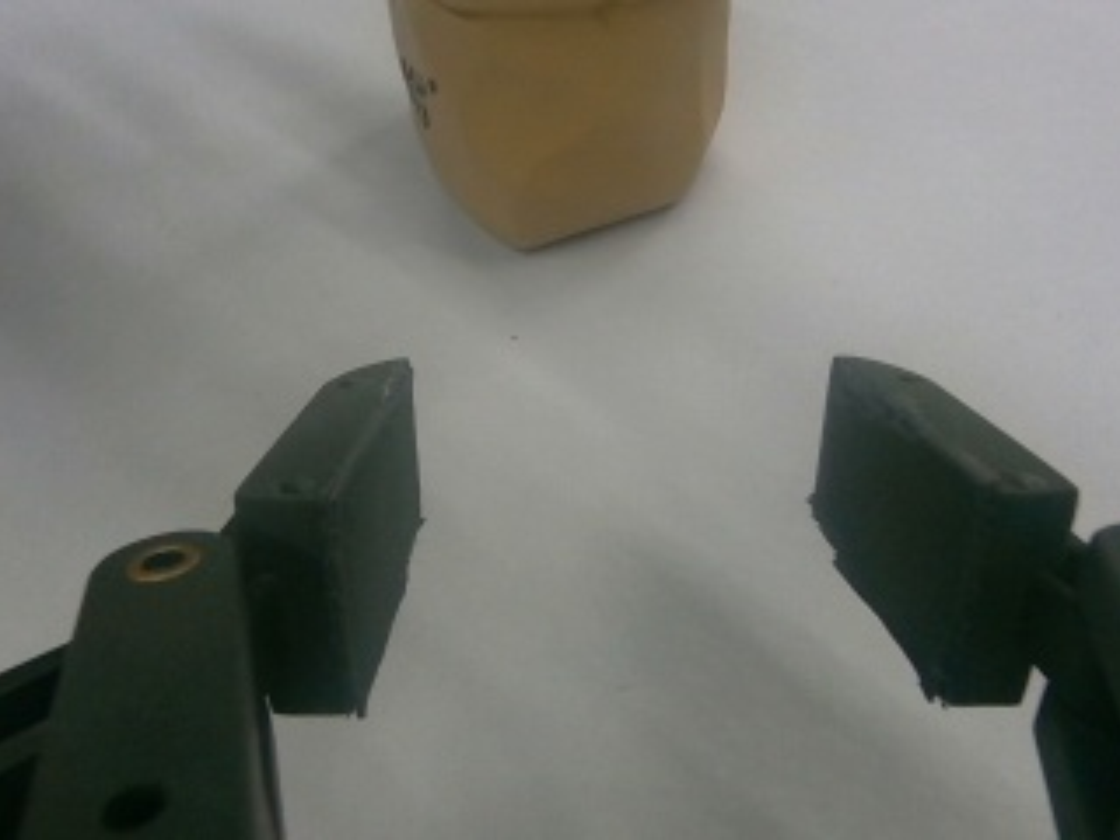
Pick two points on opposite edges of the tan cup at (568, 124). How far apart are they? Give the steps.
Actual size ≈ 6.6 cm
Edge pixels: (418, 124), (715, 124)
Size in the image = 715 − 418 = 297 px
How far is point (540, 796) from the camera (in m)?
0.118
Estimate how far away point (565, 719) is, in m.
0.125
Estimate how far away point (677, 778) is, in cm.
11.9
